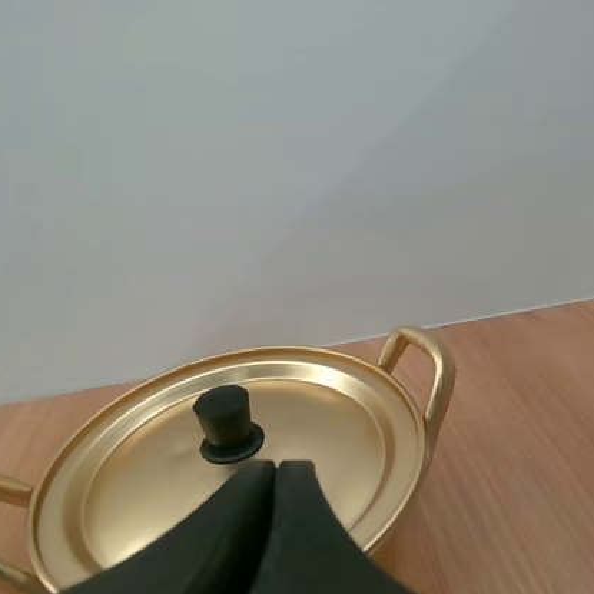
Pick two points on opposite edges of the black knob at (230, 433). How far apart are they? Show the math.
Physical size ~ 3.1 cm
Edges: (222, 387), (235, 460)
Size in the image = sqrt((235 - 222)**2 + (460 - 387)**2) = 74 px
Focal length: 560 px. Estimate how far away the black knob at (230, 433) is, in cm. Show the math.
Depth = focal length * physical size / size in the image = 560 * 3.1 / 74 = 23.5 cm
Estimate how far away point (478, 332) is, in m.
0.44
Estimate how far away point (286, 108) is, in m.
0.36
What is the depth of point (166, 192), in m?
0.38
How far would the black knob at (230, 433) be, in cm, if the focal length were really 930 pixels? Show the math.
Depth = focal length * physical size / size in the image = 930 * 3.1 / 74 = 39.0 cm
